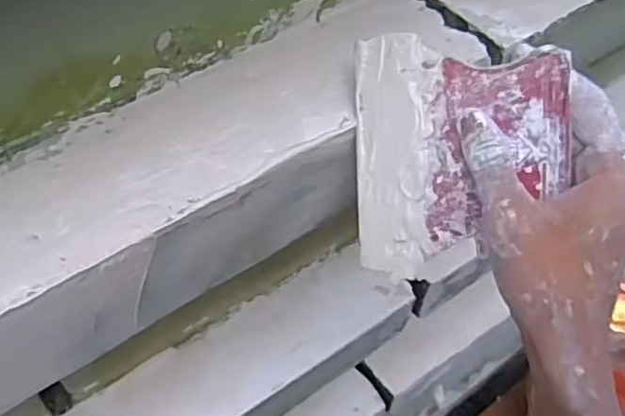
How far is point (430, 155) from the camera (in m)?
0.325
